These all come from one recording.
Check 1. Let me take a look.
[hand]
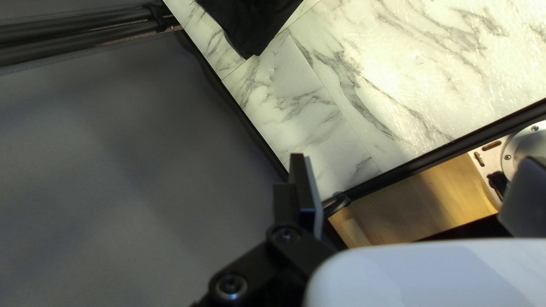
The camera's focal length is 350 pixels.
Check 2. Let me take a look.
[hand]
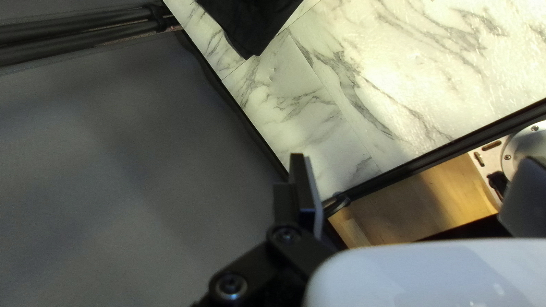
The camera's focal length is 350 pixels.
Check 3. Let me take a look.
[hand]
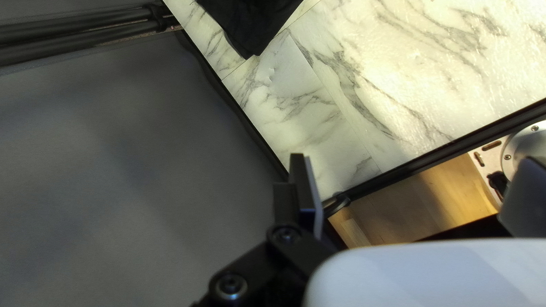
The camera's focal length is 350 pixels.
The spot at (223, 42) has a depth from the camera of six hundred forty millimetres.
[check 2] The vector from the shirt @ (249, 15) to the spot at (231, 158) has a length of two hundred forty millimetres.
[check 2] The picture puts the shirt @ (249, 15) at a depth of six hundred seven millimetres.
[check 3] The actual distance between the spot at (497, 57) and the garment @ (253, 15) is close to three hundred seventy-four millimetres.
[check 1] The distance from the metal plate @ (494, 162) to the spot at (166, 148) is five hundred twenty millimetres.
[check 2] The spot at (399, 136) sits six hundred fifteen millimetres from the camera.
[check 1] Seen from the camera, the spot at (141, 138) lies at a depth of four hundred eighty-seven millimetres.
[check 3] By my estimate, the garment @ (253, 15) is six hundred six millimetres from the camera.
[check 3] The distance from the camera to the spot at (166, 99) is five hundred sixty-eight millimetres.
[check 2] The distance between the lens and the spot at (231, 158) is six hundred fifteen millimetres.
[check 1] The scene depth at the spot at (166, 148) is five hundred thirteen millimetres.
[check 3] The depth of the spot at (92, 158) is four hundred thirteen millimetres.
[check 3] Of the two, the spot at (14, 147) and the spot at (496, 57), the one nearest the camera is the spot at (14, 147).
